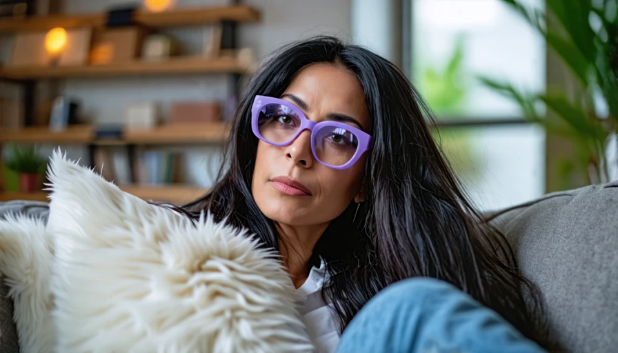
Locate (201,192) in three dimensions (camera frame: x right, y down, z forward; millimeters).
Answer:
(-639, 97, 3209)

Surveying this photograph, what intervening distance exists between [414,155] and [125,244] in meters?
0.61

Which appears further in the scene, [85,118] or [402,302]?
[85,118]

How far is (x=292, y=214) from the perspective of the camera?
104 cm

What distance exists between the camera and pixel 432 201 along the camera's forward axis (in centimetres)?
107

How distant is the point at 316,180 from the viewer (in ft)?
3.50

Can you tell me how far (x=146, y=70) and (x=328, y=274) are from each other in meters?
2.83

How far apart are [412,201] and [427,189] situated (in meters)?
0.05

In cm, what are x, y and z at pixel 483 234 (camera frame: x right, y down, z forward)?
(35, 12, 106)

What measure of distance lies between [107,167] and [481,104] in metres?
2.51

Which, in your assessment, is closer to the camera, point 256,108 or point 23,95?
point 256,108

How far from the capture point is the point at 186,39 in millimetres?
3709

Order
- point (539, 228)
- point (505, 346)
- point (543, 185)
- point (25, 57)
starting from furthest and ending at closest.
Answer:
point (25, 57), point (543, 185), point (539, 228), point (505, 346)

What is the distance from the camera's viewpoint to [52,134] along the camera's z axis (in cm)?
368

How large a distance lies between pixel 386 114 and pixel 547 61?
246 cm

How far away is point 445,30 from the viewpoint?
3447 mm

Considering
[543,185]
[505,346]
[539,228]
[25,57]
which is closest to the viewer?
[505,346]

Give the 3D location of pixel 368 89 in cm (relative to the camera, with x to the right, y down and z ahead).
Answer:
(12, -18, 112)

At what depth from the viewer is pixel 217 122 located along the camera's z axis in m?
3.54

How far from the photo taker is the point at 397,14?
3338mm

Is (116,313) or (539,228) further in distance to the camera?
(539,228)

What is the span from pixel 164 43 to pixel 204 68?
14.0 inches

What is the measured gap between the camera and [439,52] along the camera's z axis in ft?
11.4
